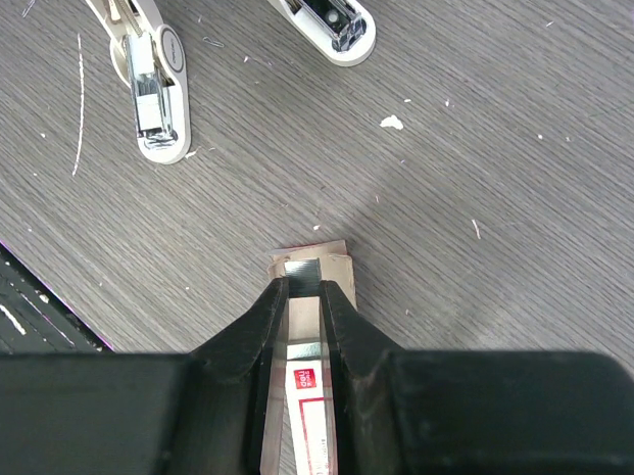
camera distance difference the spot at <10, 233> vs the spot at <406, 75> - 1.5 in.
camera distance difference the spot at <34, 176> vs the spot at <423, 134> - 1.4 in.
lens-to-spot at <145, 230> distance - 8.6 in.
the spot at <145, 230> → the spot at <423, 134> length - 6.1 in.
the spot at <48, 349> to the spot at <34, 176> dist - 4.0 in.
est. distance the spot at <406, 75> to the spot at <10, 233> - 9.5 in.
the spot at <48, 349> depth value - 9.0 in.
